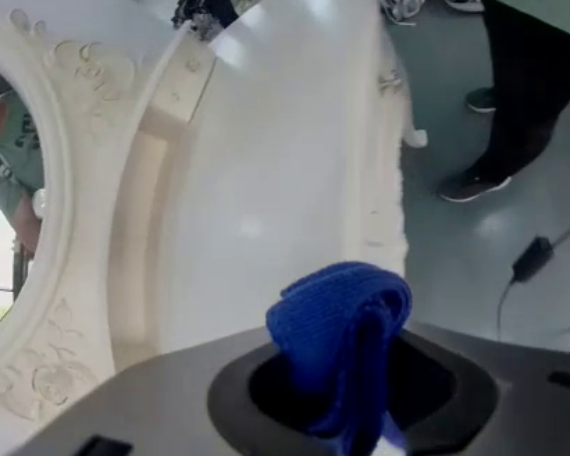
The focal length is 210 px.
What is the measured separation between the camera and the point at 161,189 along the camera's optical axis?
1.138 feet

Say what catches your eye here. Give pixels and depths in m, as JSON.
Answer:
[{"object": "cloth", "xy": [355, 394], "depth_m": 0.073}]

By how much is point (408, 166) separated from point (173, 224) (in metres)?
0.867

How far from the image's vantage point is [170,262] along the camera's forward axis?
29.1 cm

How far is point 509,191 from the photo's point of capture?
46.7 centimetres

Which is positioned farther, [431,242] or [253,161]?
[431,242]

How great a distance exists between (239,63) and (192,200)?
223 mm

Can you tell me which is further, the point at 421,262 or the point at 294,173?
the point at 421,262

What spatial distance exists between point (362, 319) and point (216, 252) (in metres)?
0.182

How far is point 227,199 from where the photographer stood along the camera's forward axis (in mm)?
228

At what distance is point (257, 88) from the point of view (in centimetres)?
23.5

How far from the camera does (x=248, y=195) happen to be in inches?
8.18

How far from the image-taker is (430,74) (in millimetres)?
727

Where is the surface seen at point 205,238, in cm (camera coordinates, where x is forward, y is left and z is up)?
(24.3, 9.1, -1.2)

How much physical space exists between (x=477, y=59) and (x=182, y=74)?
1.254m

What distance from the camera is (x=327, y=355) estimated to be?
0.246 ft

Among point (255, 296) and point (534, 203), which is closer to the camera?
point (255, 296)

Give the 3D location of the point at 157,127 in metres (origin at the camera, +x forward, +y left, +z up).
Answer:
(0.333, 0.227, 0.165)
